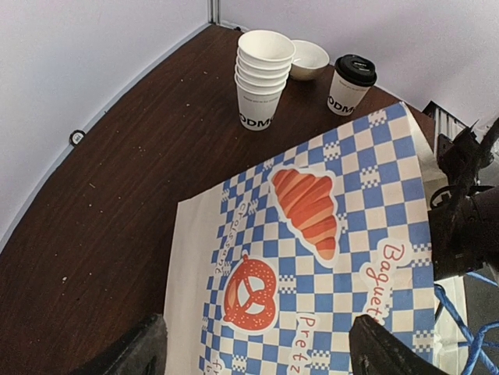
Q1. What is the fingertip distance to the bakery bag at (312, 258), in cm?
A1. 10.5 centimetres away.

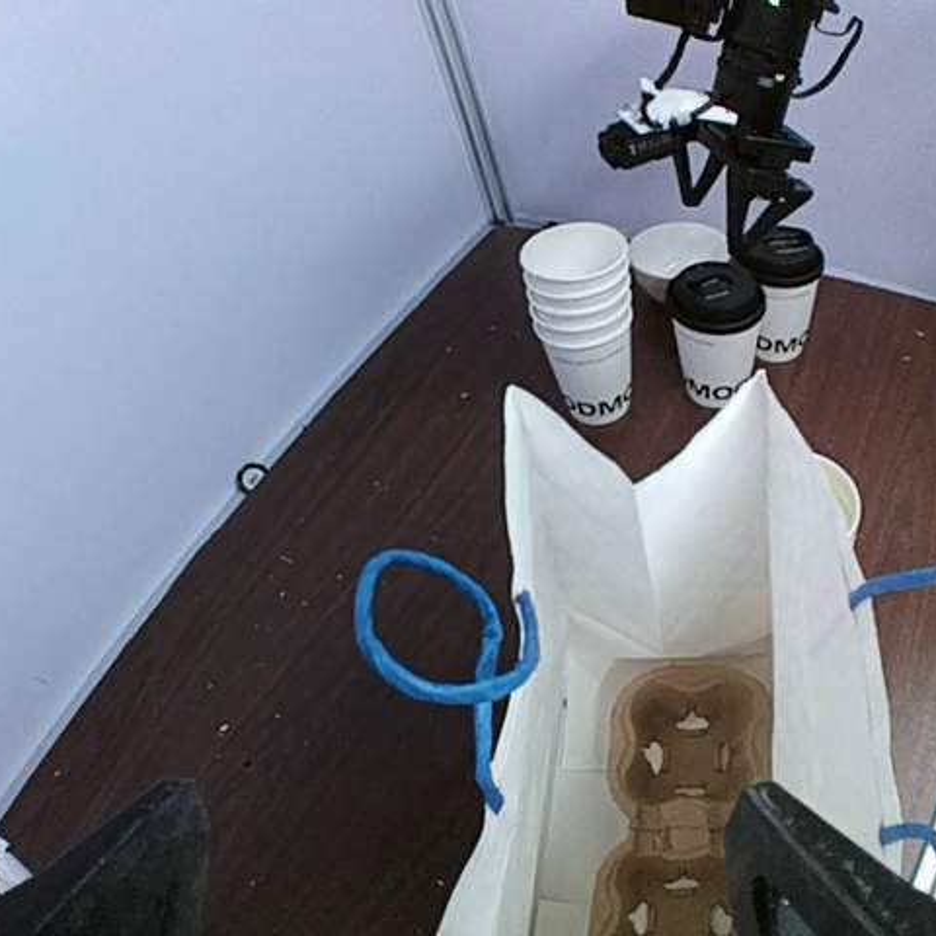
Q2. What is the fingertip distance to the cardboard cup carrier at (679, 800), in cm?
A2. 36.0 centimetres away.

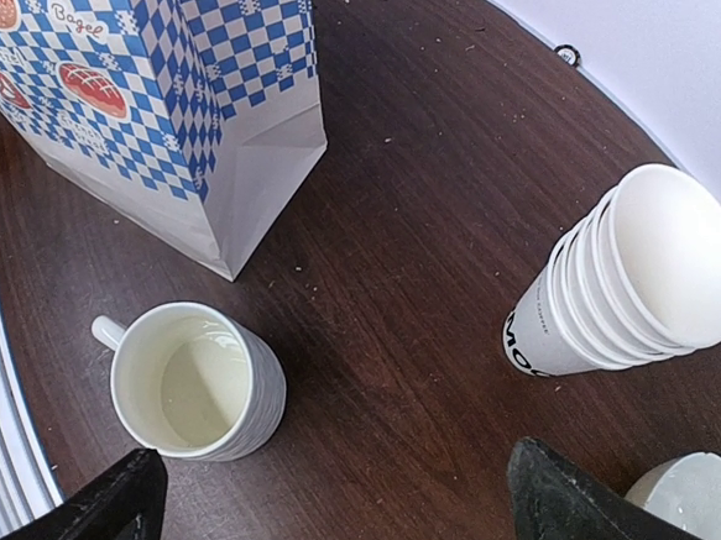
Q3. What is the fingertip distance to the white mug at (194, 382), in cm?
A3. 22.5 centimetres away.

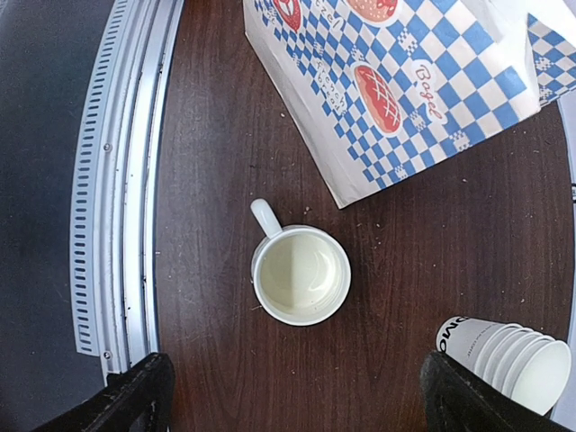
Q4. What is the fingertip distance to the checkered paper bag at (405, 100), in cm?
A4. 15.8 centimetres away.

